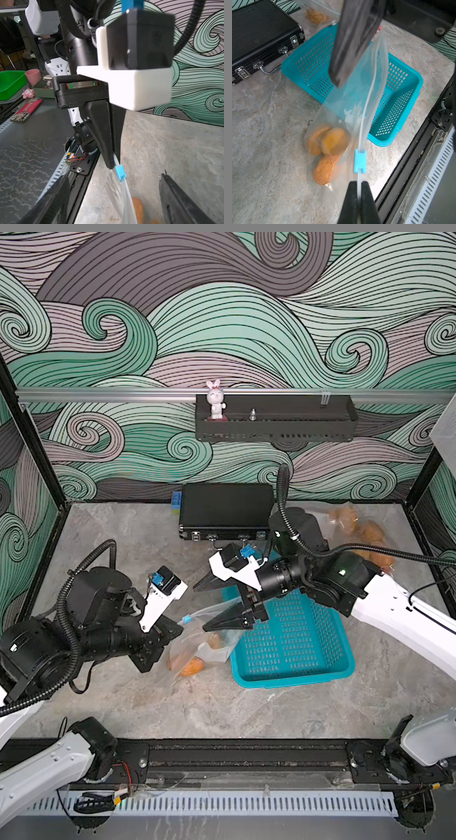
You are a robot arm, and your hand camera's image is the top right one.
Input: How far into the scene is the blue slider @ column 360, row 161, counting from the camera?
A) 13.1cm
B) 5.8cm
C) 3.9cm
D) 8.7cm
Output: D
Input: Compare the depth of the surface at column 444, row 112 and the surface at column 310, row 14. Which is farther?
A) the surface at column 444, row 112
B) the surface at column 310, row 14
Output: B
Input: Relative to the camera, is the surface at column 243, row 127 nearer than the surface at column 381, row 198?
A) No
B) Yes
Output: A
